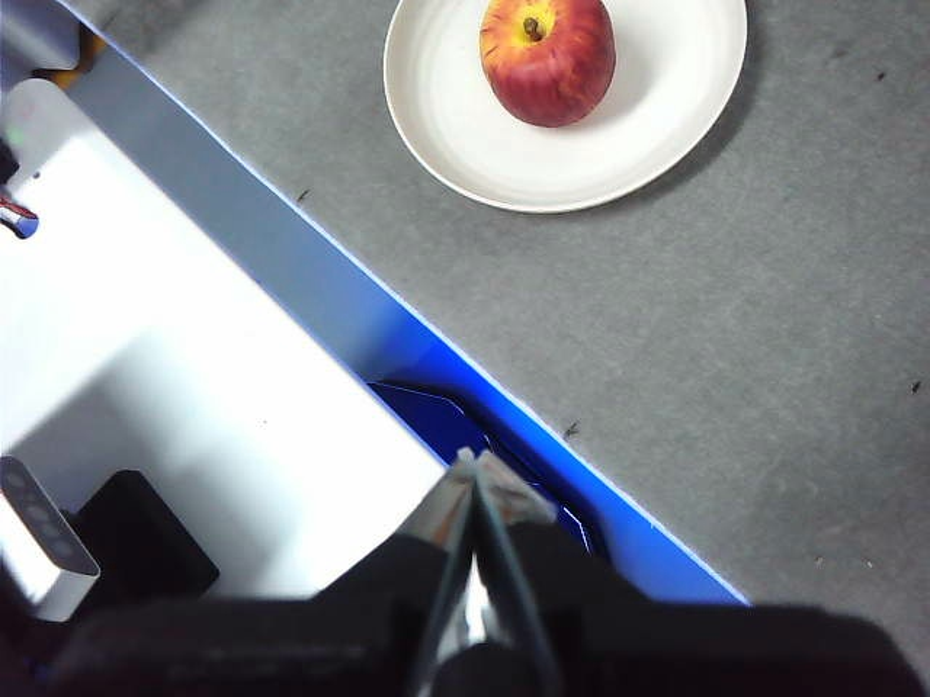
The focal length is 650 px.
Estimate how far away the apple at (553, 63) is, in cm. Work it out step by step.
Actual size ≈ 6.8 cm
Edge pixels: (481, 63), (615, 63)
Size in the image = 615 − 481 = 134 px
Distance from the camera = focal length × actual size / size in the image = 650 × 6.8 / 134 = 33.0 cm
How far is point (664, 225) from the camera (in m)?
0.355
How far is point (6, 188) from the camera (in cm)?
45.5
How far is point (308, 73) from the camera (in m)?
0.425
